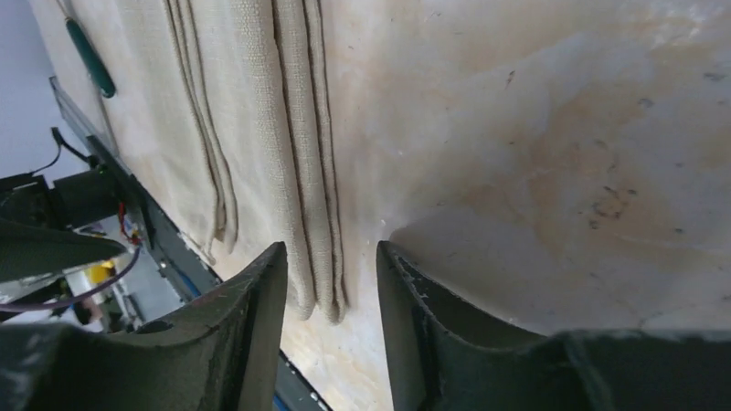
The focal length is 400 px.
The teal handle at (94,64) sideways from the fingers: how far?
left by 22.6 centimetres
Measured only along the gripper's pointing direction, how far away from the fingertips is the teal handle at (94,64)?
approx. 24.6 centimetres
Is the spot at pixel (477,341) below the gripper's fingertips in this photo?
yes
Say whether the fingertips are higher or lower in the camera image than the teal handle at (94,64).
lower
